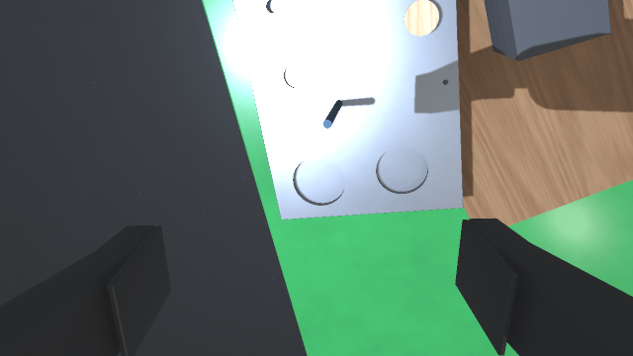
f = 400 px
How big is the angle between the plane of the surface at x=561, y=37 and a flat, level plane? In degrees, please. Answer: around 0°
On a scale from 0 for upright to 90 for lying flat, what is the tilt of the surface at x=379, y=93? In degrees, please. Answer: around 90°
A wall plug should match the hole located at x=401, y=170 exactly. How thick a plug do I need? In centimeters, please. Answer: around 4.3 centimetres
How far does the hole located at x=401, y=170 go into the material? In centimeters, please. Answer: around 0.5 centimetres
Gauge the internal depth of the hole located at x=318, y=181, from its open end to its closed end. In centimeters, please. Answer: around 0.5 centimetres
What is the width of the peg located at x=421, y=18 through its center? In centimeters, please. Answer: around 2.4 centimetres
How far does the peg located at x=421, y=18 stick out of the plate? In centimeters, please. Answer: around 0.7 centimetres
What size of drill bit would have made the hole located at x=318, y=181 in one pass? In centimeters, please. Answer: around 4.7 centimetres
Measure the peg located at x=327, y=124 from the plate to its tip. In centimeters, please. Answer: around 6.4 centimetres
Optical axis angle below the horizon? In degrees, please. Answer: around 65°
